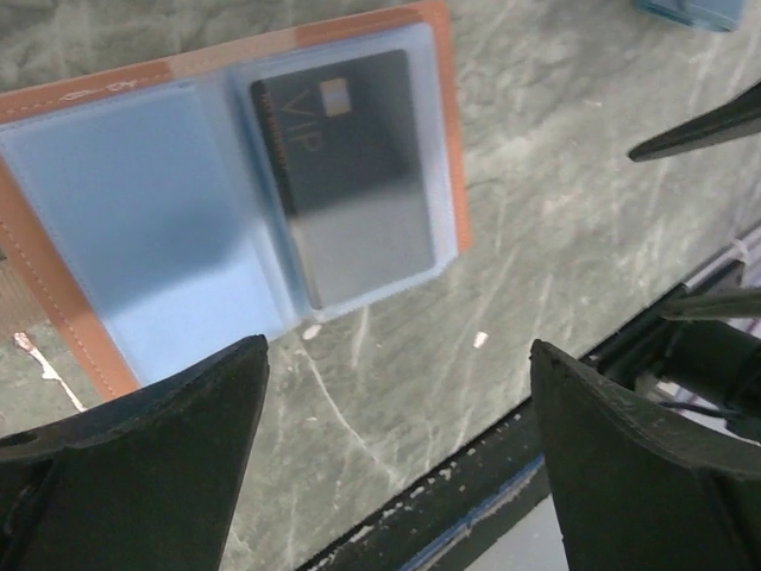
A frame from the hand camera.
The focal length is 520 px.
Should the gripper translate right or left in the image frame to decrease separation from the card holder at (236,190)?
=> left
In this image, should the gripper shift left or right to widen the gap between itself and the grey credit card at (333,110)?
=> right
